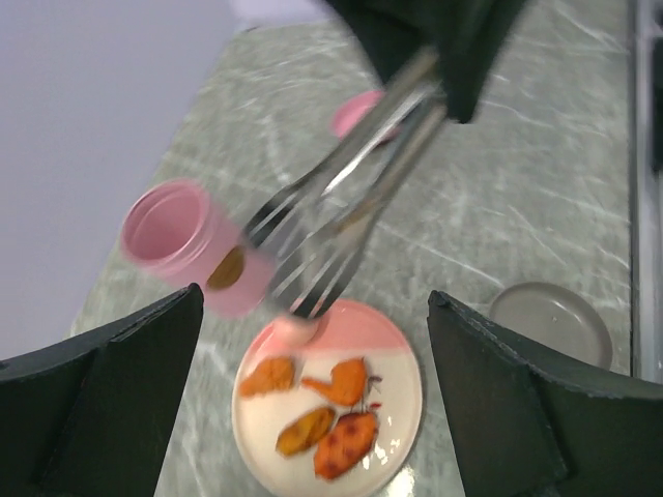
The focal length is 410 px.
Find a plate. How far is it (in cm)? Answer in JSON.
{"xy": [355, 330], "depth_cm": 45.0}
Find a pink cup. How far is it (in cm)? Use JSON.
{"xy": [178, 235], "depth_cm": 49.5}
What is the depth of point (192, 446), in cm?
45.8
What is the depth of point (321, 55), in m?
0.721
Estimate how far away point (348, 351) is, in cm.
44.2
